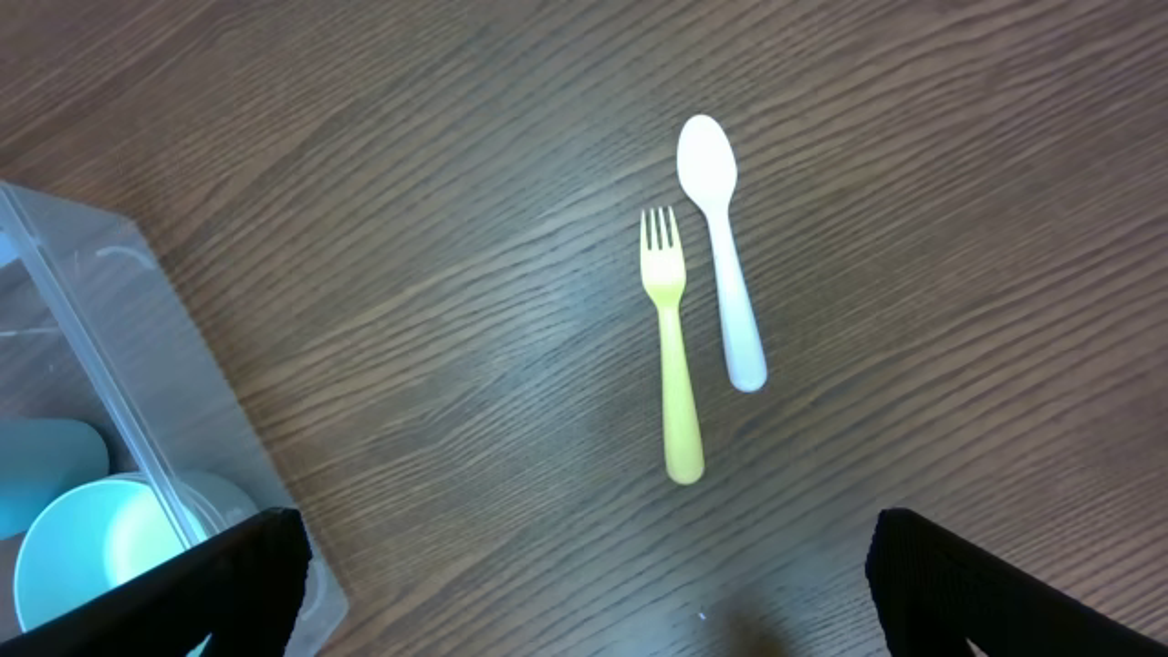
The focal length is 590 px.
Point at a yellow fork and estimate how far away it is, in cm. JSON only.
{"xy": [663, 261], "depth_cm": 35.0}
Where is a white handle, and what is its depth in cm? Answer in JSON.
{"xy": [740, 329], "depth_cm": 34.3}
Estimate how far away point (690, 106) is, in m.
0.350
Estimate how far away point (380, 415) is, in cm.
37.0
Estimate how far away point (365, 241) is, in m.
0.369
